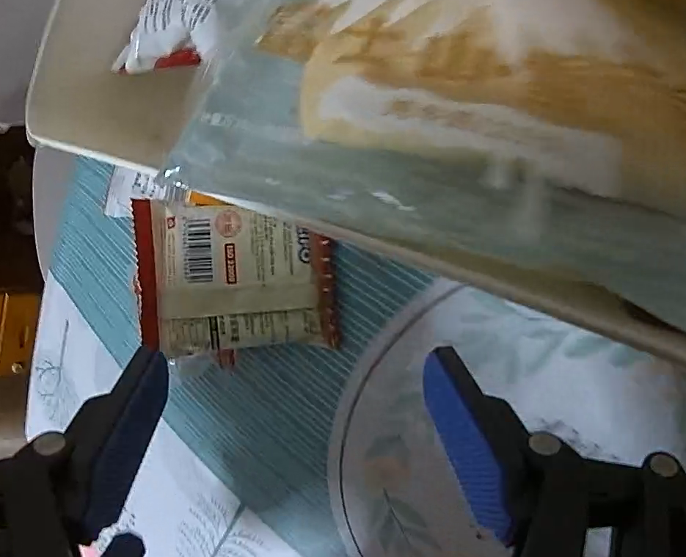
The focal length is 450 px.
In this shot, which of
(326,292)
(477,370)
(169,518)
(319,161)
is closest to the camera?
(319,161)

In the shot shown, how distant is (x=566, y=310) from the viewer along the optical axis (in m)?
0.074

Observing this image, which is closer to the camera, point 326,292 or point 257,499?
point 326,292

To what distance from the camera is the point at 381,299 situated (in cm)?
18.6

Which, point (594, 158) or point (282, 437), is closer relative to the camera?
point (594, 158)

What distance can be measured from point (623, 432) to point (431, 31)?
0.500ft

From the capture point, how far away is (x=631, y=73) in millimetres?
68

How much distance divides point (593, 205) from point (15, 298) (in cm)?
130.3

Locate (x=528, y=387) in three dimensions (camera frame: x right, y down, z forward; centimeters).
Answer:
(7.1, 4.2, 15.9)

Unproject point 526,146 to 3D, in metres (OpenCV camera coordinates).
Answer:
(0.033, -0.022, 0.073)

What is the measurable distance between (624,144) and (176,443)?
0.271m

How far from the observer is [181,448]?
0.251 metres

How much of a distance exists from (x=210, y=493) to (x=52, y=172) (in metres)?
0.682

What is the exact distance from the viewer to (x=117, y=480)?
76 mm

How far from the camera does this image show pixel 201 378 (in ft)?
0.784

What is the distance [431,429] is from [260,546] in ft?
0.432

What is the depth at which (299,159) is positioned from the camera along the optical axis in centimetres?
9.3

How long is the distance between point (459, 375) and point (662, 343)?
0.049 meters

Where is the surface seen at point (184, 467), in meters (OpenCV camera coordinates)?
(-0.095, 0.120, 0.252)

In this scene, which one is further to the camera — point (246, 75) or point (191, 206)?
point (191, 206)

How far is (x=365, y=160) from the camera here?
87 mm

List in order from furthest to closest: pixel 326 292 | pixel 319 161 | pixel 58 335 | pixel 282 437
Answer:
pixel 58 335, pixel 282 437, pixel 326 292, pixel 319 161

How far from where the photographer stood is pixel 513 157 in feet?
0.243
